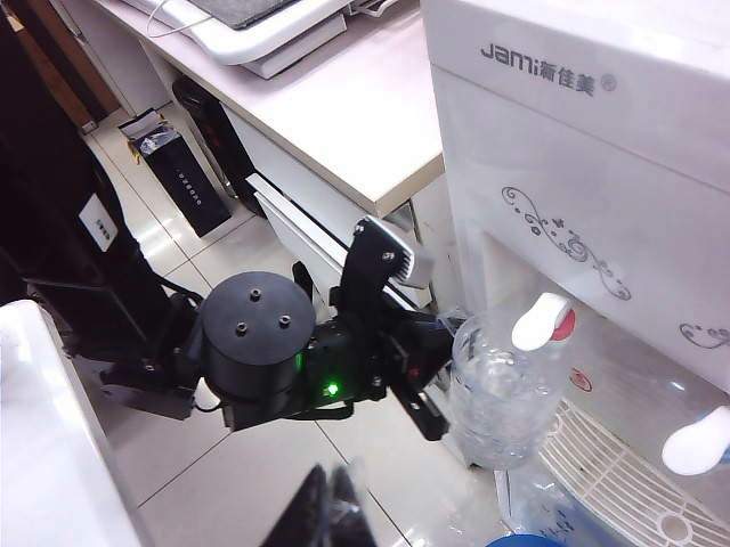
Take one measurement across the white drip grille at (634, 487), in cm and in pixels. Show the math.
Actual size ≈ 6.1 cm
Endpoints: (607, 522), (651, 466)
Size in the image = sqrt((651 - 607)^2 + (522 - 466)^2) = 71 px
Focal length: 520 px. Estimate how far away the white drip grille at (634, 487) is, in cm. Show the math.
Depth = focal length * actual size / size in the image = 520 * 6.1 / 71 = 44.7 cm
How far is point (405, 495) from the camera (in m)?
1.04
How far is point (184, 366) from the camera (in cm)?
29.9
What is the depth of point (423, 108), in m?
0.53
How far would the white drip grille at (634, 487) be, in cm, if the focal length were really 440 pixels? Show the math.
Depth = focal length * actual size / size in the image = 440 * 6.1 / 71 = 37.8 cm
